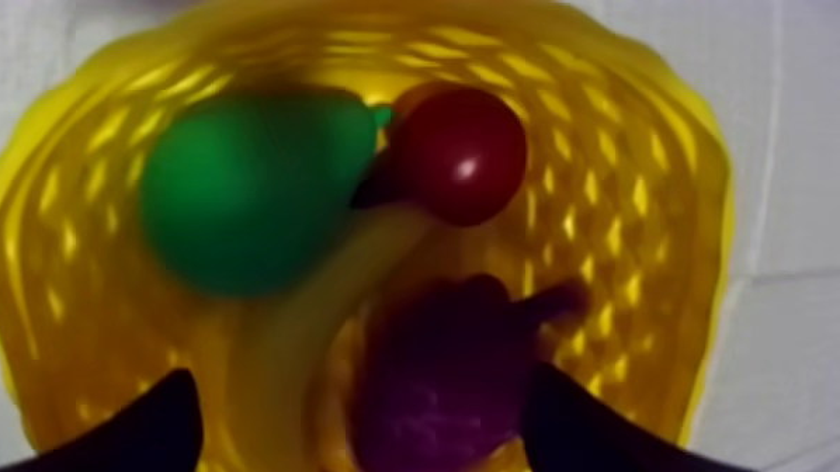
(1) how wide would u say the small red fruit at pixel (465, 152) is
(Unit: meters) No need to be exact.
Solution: approx. 0.05 m
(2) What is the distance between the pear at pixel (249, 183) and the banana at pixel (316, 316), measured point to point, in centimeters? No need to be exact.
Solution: approx. 6 cm
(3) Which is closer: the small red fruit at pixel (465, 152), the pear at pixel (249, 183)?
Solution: the pear
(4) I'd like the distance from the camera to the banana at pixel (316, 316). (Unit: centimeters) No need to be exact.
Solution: approx. 19 cm
